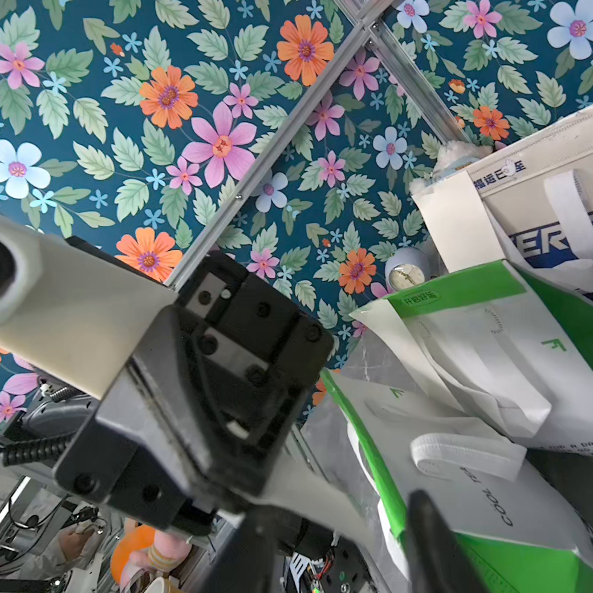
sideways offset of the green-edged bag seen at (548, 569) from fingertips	Right by 6.4 in.
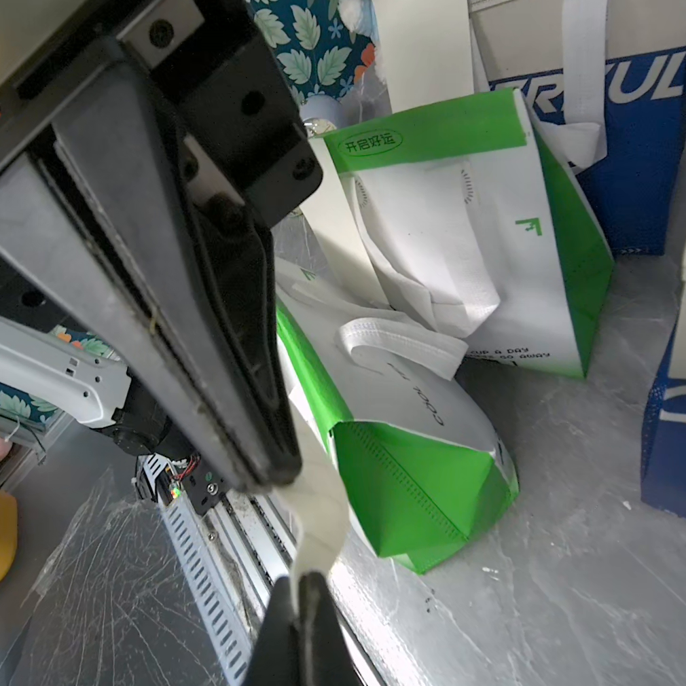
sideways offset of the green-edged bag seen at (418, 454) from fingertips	Right by 3.4 in.
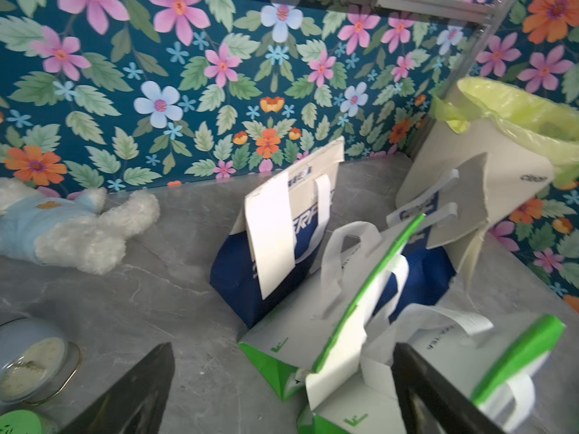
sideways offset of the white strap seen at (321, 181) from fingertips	Right by 2.0 in.
